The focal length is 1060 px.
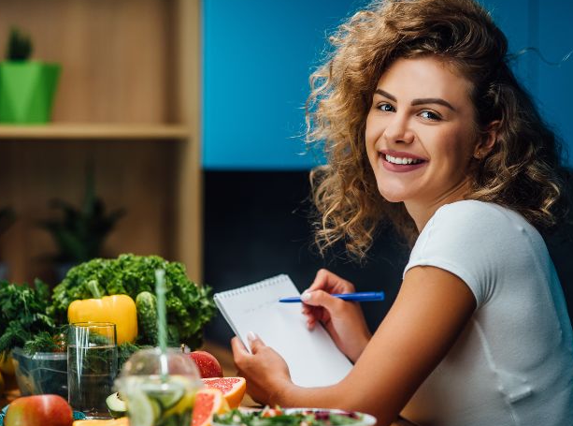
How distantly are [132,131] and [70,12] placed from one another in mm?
478

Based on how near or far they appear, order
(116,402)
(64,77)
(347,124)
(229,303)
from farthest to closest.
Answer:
1. (64,77)
2. (347,124)
3. (229,303)
4. (116,402)

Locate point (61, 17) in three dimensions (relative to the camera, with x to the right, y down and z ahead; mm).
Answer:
(-660, -572, 3102)

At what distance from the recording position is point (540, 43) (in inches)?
115

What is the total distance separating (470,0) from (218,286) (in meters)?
1.71

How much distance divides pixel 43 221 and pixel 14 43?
0.52 m

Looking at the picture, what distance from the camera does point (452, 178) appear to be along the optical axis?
1.72m

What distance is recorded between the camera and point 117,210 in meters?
3.17

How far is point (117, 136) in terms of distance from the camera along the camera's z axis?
288 centimetres

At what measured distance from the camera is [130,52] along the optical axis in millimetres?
3166

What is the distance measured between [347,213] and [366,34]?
425 millimetres

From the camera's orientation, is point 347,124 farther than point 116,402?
Yes

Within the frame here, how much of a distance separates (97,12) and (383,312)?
1.31 m

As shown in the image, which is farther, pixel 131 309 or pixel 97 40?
pixel 97 40

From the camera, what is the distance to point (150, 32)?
317cm

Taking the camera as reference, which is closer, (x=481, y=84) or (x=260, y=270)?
(x=481, y=84)

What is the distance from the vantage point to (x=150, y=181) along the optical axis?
3215 mm

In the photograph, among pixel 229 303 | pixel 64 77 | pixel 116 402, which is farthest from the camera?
pixel 64 77

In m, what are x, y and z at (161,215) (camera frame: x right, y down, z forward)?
(-0.38, 0.01, 3.22)

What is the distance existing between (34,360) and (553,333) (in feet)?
2.54

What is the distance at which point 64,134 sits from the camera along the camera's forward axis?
9.30 feet

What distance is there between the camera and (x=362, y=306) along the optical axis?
11.3 feet

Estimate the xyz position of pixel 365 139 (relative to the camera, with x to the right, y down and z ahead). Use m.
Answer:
(0.14, -0.13, 1.85)
